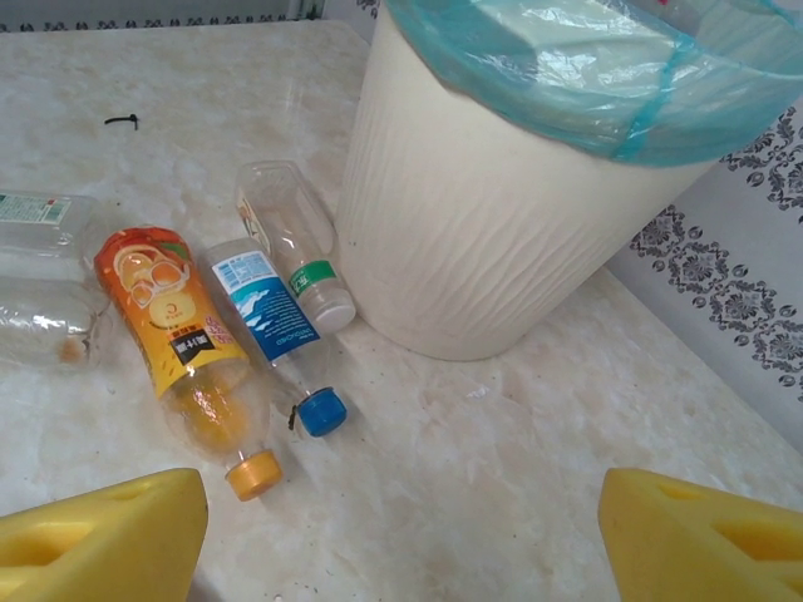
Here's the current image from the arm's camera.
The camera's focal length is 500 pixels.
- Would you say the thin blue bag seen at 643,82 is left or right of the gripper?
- right
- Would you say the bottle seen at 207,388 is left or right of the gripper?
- left
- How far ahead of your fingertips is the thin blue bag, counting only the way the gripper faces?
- around 168 millimeters
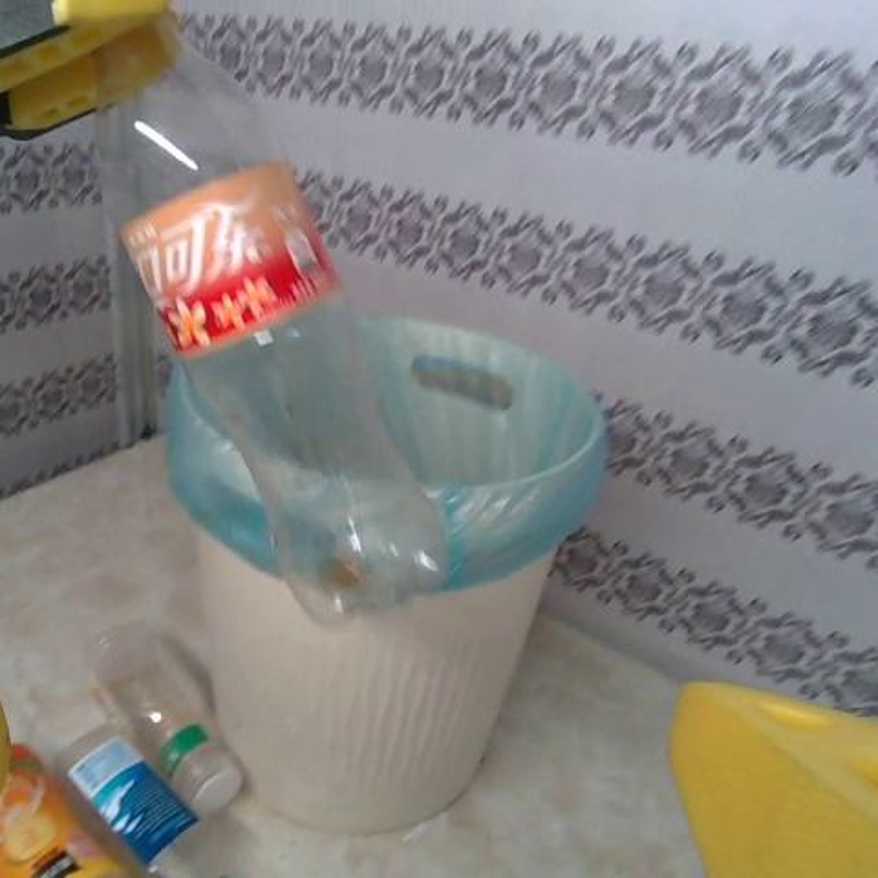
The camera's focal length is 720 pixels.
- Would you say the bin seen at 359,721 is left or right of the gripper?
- right
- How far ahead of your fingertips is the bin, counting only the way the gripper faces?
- around 249 millimeters
